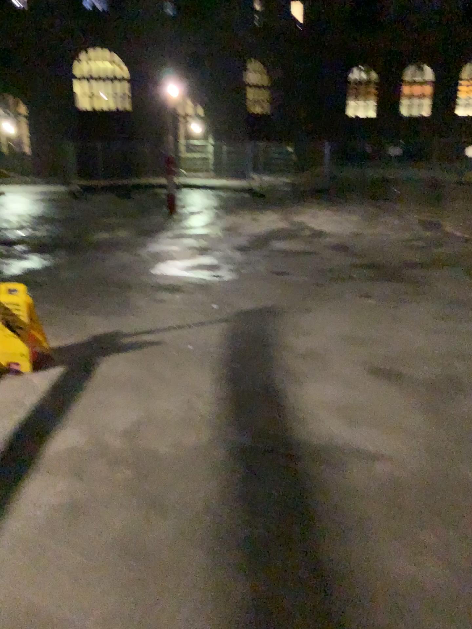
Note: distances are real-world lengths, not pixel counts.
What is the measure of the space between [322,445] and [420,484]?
56cm

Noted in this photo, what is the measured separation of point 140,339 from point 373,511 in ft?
8.59

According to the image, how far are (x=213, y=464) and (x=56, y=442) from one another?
3.07 feet

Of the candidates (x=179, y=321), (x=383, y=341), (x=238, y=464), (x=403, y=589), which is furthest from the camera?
(x=179, y=321)

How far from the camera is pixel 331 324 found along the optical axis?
486cm

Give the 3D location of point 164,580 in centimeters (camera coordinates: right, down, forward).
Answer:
(-28, 108, 206)

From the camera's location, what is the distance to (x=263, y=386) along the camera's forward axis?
3.62 meters

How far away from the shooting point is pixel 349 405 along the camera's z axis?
3.34 meters

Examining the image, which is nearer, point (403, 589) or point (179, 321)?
point (403, 589)

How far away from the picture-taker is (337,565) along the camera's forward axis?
212 cm

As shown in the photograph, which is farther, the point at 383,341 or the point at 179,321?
the point at 179,321

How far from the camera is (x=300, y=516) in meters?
2.39

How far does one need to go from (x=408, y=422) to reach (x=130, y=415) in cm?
170

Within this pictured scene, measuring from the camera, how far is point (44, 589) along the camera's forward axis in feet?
6.65

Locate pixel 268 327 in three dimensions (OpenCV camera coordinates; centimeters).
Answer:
(30, 18, 480)

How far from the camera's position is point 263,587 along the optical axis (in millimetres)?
2020

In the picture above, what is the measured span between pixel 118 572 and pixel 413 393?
221 cm

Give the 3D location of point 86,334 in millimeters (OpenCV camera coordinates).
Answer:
(-1316, 235, 4609)

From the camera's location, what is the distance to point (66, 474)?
2.71m

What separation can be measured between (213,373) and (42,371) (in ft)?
4.22

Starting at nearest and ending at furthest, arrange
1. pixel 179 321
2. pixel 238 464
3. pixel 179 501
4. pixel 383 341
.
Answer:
1. pixel 179 501
2. pixel 238 464
3. pixel 383 341
4. pixel 179 321

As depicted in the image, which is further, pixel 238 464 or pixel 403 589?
pixel 238 464

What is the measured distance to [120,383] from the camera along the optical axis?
368 centimetres
